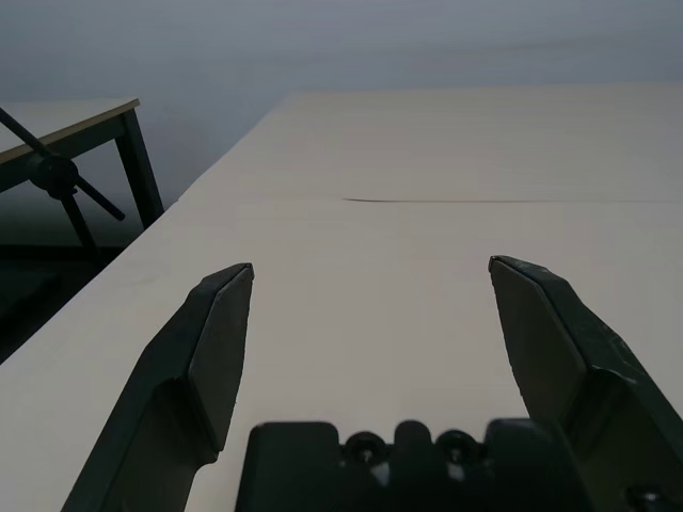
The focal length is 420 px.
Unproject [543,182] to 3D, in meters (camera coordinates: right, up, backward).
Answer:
(0.211, 0.080, -0.442)

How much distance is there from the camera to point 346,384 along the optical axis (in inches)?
8.77

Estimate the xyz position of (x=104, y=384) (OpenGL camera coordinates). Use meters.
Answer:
(-0.132, -0.069, -0.228)

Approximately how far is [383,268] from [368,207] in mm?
111

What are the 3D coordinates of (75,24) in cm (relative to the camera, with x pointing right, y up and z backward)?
(-73.6, 64.3, -114.0)

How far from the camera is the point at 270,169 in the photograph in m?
0.524

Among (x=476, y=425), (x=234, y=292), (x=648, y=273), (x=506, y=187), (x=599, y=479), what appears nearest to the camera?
(x=599, y=479)

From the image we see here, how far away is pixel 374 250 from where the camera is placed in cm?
34.3

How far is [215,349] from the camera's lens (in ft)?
0.307

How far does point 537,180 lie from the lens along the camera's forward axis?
448 mm

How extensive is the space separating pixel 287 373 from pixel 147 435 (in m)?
0.162

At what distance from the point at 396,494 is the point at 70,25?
1489 mm

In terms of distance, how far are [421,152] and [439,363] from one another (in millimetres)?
376

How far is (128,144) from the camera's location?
1013 millimetres

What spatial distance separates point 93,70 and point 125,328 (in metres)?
1.248

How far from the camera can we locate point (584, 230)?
35.3cm

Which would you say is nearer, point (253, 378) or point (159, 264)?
point (253, 378)

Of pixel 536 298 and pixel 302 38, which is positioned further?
pixel 302 38

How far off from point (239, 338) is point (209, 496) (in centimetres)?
10.3

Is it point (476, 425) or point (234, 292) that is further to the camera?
point (476, 425)

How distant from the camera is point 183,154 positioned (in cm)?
129.4

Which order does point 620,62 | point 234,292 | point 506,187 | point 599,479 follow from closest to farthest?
point 599,479 < point 234,292 < point 506,187 < point 620,62

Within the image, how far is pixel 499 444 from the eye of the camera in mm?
61
